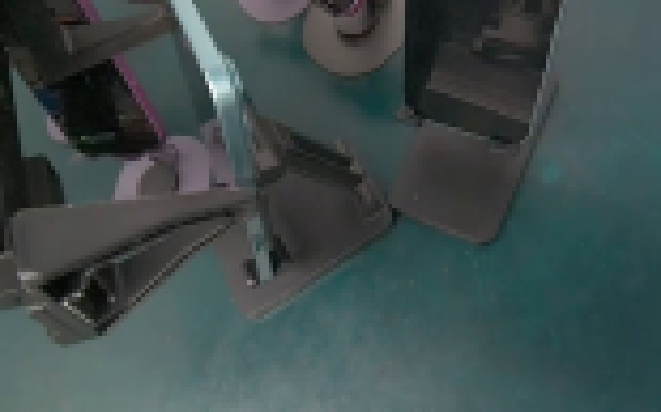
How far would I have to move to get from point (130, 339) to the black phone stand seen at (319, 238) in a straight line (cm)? Best guess: 14.9 centimetres.
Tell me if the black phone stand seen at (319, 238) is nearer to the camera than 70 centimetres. yes
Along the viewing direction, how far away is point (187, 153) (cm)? 37.9 centimetres, roughly.
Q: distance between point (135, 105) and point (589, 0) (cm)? 28.8 centimetres or so.
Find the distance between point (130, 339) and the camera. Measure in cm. Somewhere near 33.7 centimetres.
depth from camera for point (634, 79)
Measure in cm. Maybe 29.5 centimetres.
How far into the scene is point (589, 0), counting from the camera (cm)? 32.2 centimetres or so.
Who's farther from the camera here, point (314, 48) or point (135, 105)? I'd go with point (314, 48).
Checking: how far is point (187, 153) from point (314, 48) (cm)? About 12.2 centimetres.
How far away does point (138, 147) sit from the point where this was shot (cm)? Close to 30.5 centimetres.
